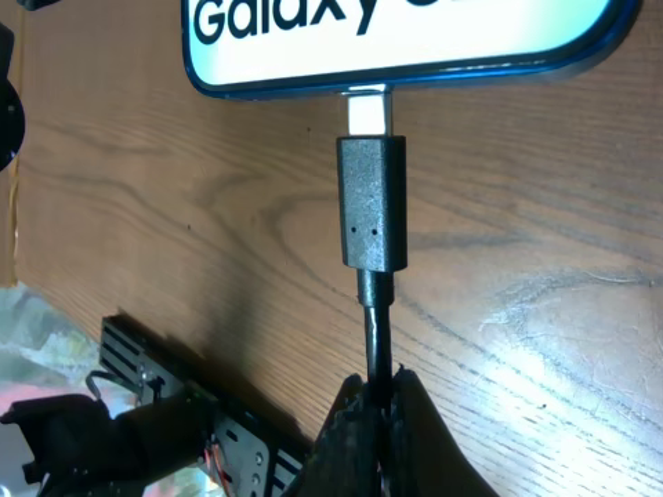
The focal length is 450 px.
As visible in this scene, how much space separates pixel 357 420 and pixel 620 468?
0.216 m

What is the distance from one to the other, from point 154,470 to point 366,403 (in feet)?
1.121

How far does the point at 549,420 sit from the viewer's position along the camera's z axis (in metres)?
0.237

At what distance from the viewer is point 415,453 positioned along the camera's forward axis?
64mm

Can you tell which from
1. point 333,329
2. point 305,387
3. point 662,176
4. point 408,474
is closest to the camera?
point 408,474

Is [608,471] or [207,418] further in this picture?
[207,418]

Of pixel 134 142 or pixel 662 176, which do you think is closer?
pixel 662 176

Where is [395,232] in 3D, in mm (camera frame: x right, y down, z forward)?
(12, -3, 83)

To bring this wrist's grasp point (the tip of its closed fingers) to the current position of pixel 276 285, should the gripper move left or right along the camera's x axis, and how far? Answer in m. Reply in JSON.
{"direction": "left", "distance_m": 0.052}

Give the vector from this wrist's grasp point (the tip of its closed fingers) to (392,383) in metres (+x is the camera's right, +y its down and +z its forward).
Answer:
(0.004, -0.008, -0.008)

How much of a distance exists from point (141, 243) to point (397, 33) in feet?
1.604

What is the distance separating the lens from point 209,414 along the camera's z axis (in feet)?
1.288

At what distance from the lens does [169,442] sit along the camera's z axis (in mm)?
370

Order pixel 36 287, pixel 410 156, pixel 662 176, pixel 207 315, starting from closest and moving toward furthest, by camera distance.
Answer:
pixel 662 176 → pixel 410 156 → pixel 207 315 → pixel 36 287

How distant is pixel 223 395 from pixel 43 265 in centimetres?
44.4

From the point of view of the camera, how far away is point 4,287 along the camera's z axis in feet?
2.632

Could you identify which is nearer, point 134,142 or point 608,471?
point 608,471

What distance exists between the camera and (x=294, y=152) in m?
0.352

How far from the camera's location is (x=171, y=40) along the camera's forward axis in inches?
17.87

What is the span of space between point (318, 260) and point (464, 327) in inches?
4.87

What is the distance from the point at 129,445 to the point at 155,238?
0.701 feet

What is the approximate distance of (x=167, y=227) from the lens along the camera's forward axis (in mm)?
472

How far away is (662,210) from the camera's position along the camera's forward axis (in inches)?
7.84

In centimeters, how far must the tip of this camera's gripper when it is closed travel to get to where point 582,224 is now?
18.3

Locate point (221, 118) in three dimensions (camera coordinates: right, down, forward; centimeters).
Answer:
(-9.7, -11.7, 40.8)

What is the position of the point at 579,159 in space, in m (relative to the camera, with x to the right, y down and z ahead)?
(0.129, -0.046, 0.222)

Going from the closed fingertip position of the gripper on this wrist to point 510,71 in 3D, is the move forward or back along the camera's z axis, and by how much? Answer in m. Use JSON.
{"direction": "back", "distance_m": 0.030}
